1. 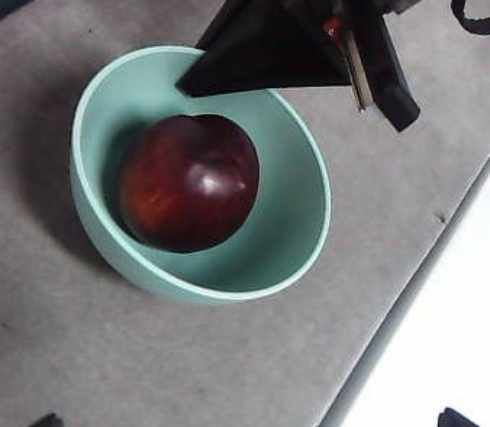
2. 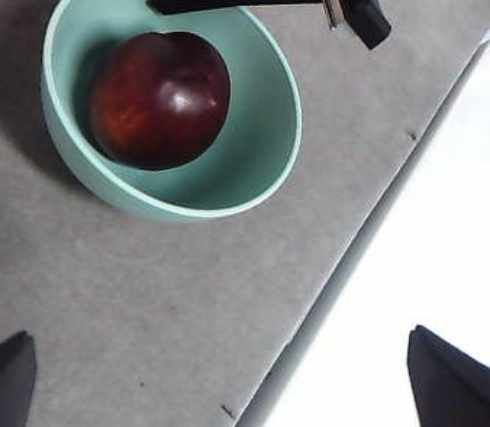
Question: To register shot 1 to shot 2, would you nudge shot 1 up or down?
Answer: up

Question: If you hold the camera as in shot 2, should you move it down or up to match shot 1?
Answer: up

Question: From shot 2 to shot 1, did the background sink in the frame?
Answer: yes

